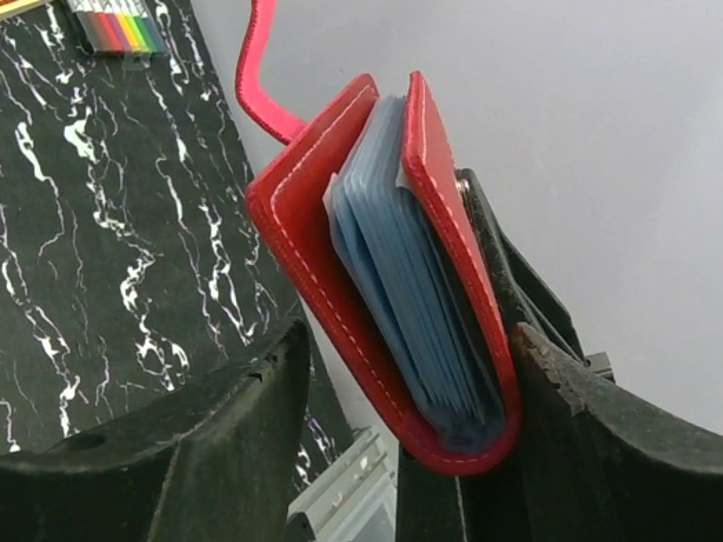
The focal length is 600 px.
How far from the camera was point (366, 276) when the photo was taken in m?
0.115

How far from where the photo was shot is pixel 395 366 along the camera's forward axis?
127 millimetres

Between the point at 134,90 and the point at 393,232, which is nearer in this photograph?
the point at 393,232

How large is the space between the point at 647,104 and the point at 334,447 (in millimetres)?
533

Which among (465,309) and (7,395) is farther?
(7,395)

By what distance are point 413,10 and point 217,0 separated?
279mm

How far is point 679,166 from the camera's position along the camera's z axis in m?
0.583

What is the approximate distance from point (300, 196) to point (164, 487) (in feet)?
0.209

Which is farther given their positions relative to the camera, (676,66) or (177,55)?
(177,55)

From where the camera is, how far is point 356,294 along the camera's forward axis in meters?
0.123

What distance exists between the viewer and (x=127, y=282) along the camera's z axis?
567mm

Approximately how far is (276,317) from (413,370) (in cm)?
61.7

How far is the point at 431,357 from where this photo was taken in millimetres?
120

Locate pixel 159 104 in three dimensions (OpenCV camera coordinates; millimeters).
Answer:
(-219, -183, 670)

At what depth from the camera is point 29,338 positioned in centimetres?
47.6

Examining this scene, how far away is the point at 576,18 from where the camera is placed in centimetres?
60.2

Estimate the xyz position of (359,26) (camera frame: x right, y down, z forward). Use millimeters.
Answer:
(-1, -292, 710)

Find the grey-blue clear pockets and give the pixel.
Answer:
(413, 254)
